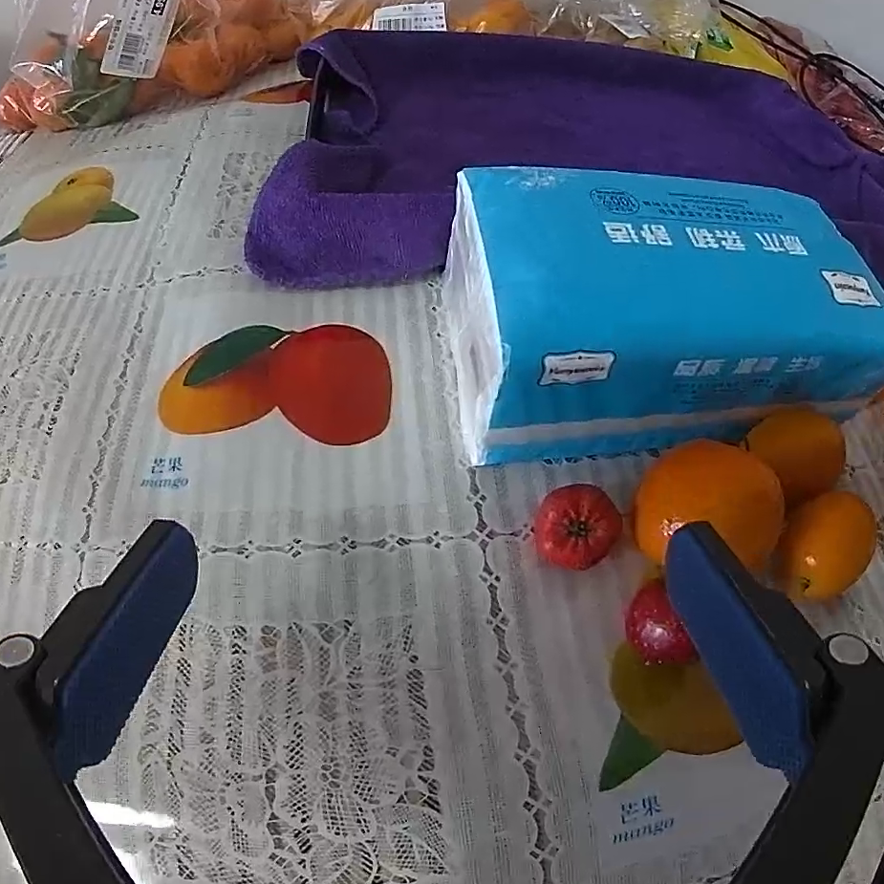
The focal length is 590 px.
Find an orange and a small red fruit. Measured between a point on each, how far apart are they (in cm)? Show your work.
Orange: at (705, 481), depth ≈ 14.2 cm
Small red fruit: at (577, 524), depth ≈ 15.2 cm
Difference across the image ≈ 3.5 cm
Depth difference = 15.2 − 14.2 = 1.0 cm
Total distance = √(difference across the image² + depth difference²) = √(3.5² + 1.0²) = 3.6 cm
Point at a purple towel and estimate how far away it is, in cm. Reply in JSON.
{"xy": [355, 204], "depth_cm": 20.9}
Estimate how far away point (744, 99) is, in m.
0.367
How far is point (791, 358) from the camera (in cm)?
15.3
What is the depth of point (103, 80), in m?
0.293
